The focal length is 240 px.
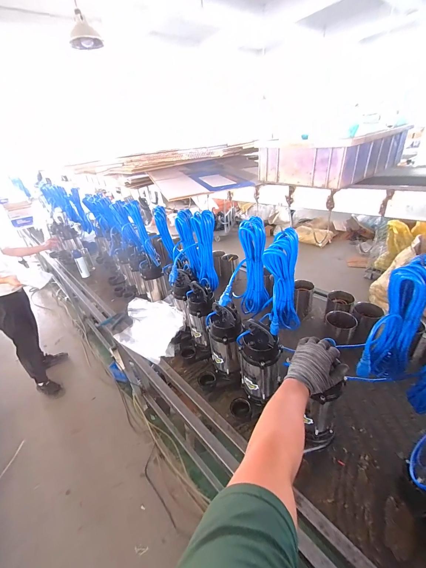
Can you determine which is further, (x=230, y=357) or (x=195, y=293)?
(x=195, y=293)

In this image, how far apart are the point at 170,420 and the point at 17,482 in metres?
1.00

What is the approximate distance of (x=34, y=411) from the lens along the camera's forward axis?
74.74 inches

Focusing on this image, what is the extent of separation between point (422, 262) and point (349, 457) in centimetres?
66.6

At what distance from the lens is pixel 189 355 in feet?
3.48

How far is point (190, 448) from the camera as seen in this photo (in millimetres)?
1438

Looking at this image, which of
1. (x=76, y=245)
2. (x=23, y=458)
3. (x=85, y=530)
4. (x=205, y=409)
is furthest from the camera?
(x=76, y=245)

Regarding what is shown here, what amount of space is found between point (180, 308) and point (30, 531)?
4.791 ft

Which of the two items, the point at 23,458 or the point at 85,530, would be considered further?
the point at 23,458

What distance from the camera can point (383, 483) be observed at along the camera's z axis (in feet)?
2.27

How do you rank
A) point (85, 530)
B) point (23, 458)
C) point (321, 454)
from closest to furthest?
point (321, 454), point (85, 530), point (23, 458)

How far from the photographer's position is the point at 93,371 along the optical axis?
7.208ft

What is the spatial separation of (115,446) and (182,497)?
1.954 feet

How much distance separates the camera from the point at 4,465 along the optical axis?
1582 millimetres

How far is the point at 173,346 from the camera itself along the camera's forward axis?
121.4 centimetres

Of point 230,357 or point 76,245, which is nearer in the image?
point 230,357

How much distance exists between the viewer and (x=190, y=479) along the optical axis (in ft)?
4.64

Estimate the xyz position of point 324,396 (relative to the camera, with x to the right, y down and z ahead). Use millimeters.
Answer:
(291, 294, 626)

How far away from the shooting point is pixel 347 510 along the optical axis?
0.65 meters

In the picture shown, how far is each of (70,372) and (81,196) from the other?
1.60 m

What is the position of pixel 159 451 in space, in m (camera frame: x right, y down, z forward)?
(-0.347, 1.088, 1.557)

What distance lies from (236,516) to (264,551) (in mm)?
36

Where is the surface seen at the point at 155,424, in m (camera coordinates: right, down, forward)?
(-0.403, 0.981, 1.673)
